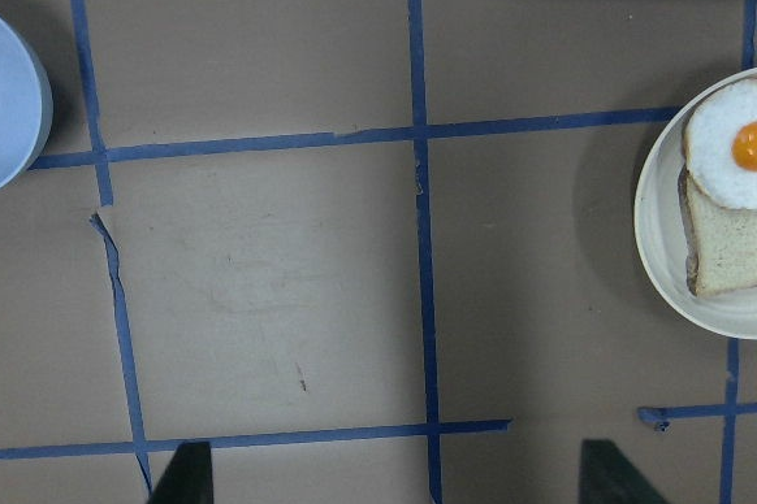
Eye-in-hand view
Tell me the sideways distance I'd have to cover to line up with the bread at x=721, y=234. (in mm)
Right 261 millimetres

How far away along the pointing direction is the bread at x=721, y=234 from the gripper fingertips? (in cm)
28.7 centimetres

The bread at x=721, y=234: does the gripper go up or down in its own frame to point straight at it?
Up

